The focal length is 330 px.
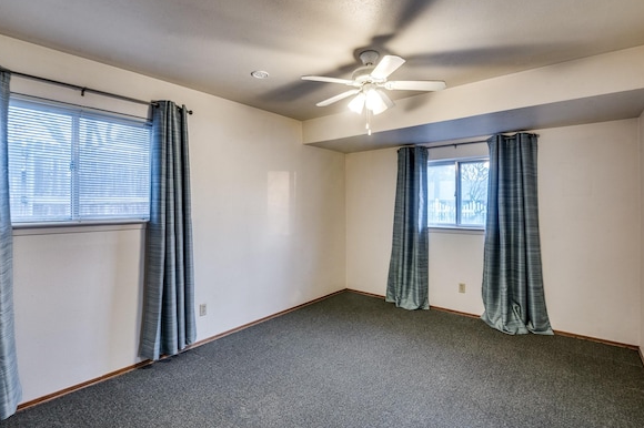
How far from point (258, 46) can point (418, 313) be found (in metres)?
3.30

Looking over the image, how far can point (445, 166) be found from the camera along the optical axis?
410cm

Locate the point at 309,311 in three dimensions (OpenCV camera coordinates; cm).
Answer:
(-15, 120, 407)

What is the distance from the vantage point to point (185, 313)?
114 inches

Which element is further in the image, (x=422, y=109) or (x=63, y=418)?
(x=422, y=109)

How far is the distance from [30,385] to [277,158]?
2.81 metres

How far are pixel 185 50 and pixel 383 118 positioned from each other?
1932mm

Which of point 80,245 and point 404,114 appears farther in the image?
point 404,114

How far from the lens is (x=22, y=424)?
2010 millimetres

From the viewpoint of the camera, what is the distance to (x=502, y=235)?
3.43 metres

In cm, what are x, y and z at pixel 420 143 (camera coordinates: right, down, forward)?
(123, -87, 412)

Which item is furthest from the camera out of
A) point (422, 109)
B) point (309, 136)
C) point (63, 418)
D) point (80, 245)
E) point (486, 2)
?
point (309, 136)

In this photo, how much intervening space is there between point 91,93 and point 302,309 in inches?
118

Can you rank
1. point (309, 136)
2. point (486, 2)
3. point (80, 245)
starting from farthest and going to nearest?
point (309, 136) → point (80, 245) → point (486, 2)

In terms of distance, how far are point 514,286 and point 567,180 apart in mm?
1193

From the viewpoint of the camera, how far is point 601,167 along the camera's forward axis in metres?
3.08

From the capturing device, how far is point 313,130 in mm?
4061

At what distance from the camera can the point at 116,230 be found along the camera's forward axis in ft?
8.61

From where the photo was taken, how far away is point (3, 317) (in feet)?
6.59

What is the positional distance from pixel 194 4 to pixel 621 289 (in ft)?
13.4

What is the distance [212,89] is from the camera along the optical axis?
3067mm

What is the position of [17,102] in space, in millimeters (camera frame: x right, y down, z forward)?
(-1954, -714, 2190)

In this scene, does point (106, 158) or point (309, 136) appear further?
point (309, 136)
